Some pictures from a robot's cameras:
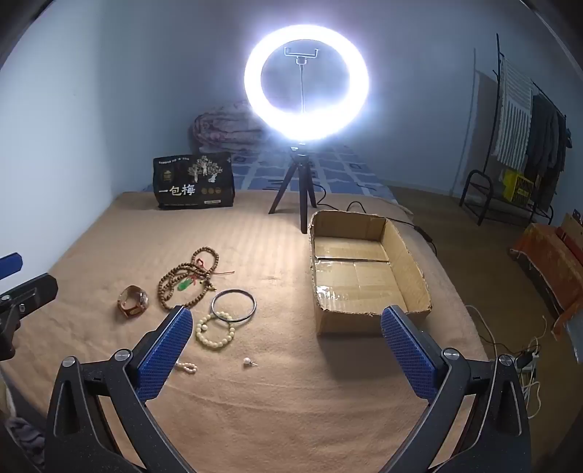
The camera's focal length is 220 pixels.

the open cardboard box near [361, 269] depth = 16 inches
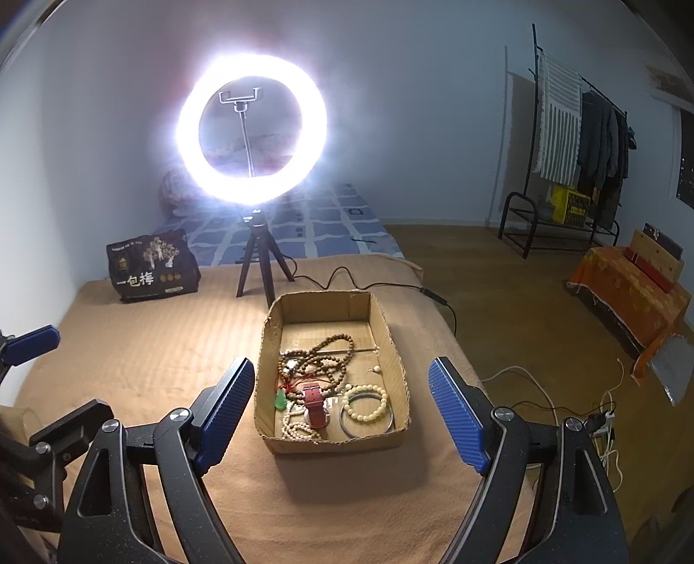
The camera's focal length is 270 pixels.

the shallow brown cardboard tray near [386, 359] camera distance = 15 inches
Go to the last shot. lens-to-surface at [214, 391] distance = 3 inches
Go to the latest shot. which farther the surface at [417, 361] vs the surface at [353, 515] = The surface at [417, 361]
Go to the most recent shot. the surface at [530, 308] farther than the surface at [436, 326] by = 22 inches
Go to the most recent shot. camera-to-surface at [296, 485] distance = 10 inches
